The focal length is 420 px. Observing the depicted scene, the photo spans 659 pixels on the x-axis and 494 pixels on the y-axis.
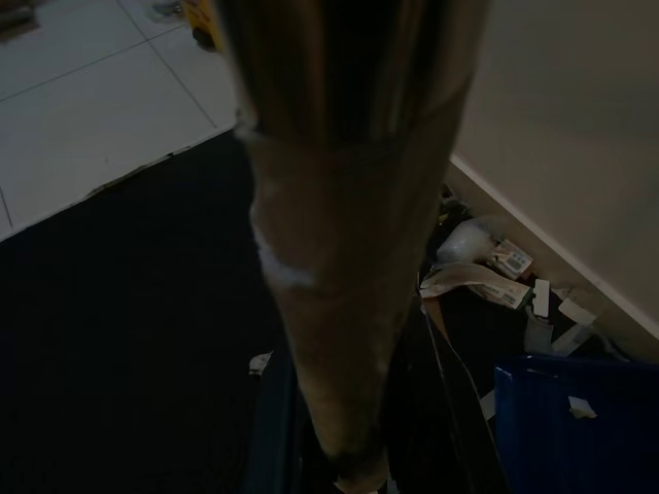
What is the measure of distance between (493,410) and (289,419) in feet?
2.424

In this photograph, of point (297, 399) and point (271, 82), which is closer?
point (271, 82)

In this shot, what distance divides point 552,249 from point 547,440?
1.047 feet

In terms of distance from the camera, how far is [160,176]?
3.333ft

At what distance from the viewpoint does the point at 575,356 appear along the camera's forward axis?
0.729m

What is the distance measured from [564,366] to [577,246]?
8.05 inches

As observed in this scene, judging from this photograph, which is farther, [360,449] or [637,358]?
[637,358]

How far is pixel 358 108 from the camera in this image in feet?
0.149

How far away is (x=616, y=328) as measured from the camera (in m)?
0.715

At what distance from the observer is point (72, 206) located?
3.198ft

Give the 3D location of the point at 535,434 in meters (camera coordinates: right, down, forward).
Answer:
(0.329, 0.310, 0.675)

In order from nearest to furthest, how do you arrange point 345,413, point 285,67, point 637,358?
point 285,67, point 345,413, point 637,358

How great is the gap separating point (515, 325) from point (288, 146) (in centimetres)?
81.6

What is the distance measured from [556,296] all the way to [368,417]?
82.9cm

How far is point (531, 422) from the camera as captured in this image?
684 mm

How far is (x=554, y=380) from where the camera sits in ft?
2.349

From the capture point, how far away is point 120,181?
1.000 metres

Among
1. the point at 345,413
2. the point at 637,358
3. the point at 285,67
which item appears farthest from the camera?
the point at 637,358

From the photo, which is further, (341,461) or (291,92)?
(341,461)

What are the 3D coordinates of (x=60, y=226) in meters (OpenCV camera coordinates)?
(-0.607, -0.035, 0.942)

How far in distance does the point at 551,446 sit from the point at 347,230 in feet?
2.550

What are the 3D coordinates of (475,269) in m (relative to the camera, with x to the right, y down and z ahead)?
(0.264, 0.049, 0.777)

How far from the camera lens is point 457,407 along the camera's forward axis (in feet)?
0.218
